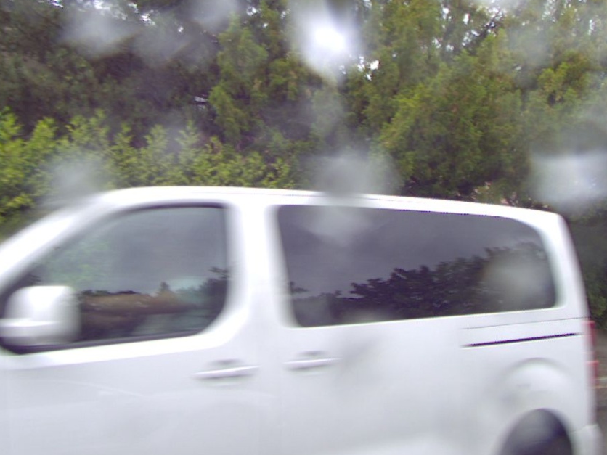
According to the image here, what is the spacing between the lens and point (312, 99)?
11382 mm

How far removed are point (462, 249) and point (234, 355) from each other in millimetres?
1393

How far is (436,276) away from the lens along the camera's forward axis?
3.72m

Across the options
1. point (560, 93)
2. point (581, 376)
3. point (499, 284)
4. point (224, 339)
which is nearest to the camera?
point (224, 339)

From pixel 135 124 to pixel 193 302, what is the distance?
389 inches

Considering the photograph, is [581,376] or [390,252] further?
[581,376]

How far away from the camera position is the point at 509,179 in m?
12.9

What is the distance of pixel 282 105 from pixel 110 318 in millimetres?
12286

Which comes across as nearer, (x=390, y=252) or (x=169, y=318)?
(x=169, y=318)

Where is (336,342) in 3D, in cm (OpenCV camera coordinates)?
(14, 51, 331)

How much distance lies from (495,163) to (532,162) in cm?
96

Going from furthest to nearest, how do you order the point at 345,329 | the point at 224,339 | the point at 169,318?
the point at 345,329 → the point at 224,339 → the point at 169,318

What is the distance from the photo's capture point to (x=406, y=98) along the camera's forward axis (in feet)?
32.6

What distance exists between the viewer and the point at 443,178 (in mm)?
13322

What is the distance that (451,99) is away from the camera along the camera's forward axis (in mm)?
10786

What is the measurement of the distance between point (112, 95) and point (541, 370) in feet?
31.8

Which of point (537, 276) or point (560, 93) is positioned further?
point (560, 93)

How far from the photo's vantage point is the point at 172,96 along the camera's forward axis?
1242 cm

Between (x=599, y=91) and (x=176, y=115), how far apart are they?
268 inches

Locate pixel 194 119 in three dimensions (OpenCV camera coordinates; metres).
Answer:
(-2.06, -1.94, 13.36)

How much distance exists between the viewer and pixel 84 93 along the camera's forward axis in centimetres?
1207

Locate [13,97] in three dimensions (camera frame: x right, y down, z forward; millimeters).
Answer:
(-5187, -2236, 12385)

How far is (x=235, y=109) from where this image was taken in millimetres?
11986
